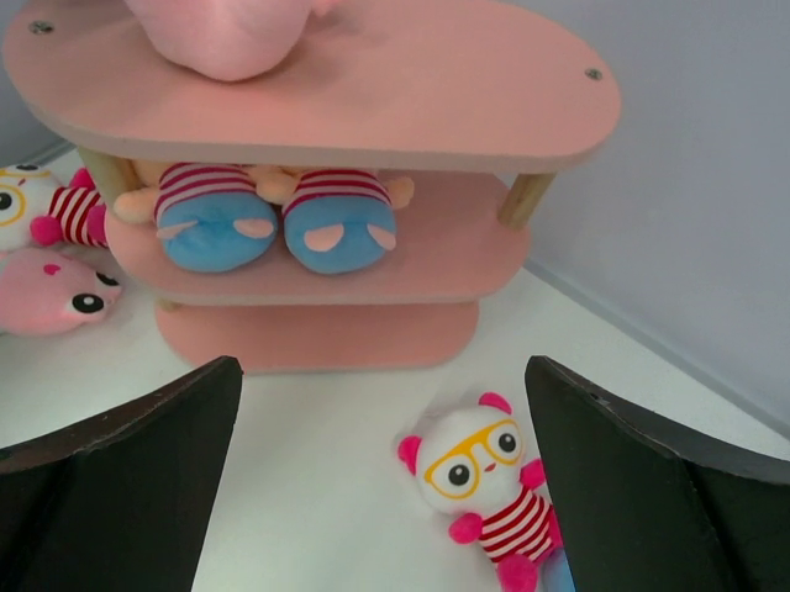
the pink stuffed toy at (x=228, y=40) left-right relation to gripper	left
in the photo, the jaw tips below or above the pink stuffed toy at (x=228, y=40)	below
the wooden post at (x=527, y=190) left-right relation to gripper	right
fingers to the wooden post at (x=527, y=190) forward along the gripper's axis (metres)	0.278
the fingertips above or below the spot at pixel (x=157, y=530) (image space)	above
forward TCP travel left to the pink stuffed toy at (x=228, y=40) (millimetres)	187
